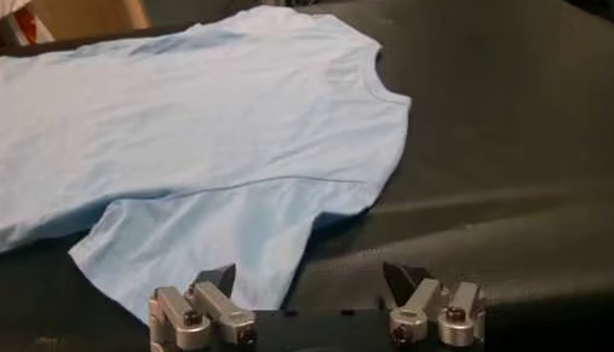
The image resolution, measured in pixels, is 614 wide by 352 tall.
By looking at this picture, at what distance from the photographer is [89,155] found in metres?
0.385

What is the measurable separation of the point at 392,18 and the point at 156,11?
3422mm

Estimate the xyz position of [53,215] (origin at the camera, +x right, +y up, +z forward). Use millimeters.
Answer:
(-199, -31, 304)

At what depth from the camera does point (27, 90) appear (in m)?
0.516

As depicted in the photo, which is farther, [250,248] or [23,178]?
[23,178]

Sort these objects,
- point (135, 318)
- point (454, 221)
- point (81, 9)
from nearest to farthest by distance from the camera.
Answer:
point (135, 318) < point (454, 221) < point (81, 9)

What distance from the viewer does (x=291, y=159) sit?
0.349m

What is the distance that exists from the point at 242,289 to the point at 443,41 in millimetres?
411

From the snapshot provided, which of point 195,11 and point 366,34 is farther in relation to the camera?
point 195,11

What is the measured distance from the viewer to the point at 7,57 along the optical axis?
1.992 ft

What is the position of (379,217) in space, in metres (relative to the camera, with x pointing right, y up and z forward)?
(0.053, -0.030, 0.294)

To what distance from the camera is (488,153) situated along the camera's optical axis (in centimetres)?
34.0

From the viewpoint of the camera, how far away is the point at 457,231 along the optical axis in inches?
10.91

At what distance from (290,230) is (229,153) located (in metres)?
0.120

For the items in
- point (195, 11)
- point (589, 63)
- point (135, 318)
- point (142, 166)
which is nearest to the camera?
point (135, 318)

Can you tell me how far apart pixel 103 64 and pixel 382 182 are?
17.83 inches

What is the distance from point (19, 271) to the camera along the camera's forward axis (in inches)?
11.15

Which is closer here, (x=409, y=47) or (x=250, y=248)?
(x=250, y=248)

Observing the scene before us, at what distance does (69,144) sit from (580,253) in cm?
45.3

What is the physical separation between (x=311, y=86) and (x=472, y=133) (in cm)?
17.8

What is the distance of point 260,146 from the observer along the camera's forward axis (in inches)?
14.54

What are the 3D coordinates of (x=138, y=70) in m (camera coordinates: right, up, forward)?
(-0.227, 0.142, 0.528)

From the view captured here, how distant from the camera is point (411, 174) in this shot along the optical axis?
1.072ft
